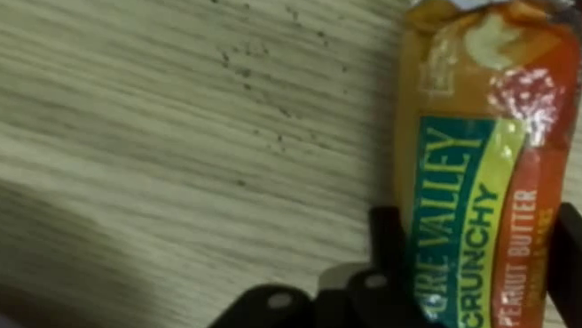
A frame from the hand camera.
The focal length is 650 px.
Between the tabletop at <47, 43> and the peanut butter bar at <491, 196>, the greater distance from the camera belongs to the tabletop.
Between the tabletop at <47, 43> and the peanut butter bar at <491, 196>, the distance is 11 cm.
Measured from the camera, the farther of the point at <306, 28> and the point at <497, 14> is the point at <306, 28>.
